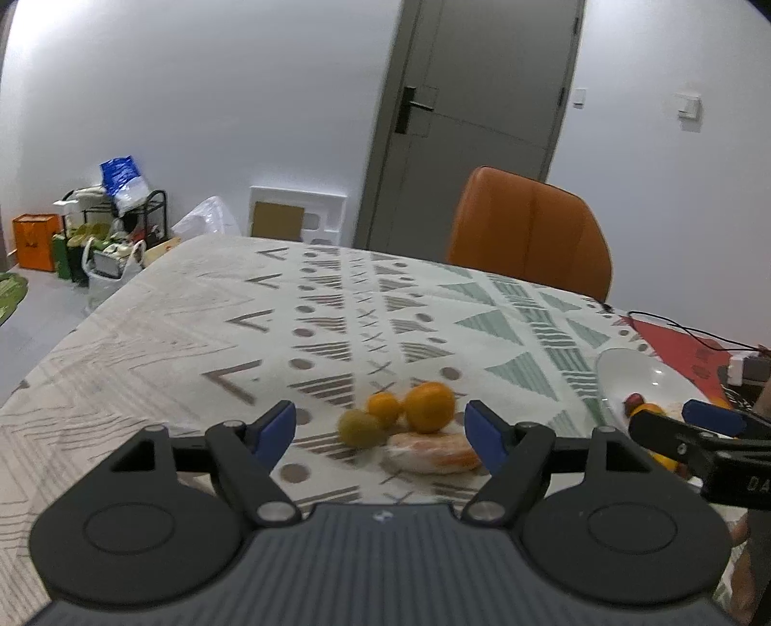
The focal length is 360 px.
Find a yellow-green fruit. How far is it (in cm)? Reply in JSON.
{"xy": [360, 429], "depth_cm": 21.6}
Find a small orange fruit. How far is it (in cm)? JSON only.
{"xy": [429, 405], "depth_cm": 23.1}
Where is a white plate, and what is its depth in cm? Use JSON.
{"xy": [625, 372], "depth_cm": 32.6}
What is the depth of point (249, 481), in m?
0.068
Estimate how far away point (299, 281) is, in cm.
39.7
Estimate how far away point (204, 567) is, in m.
0.041
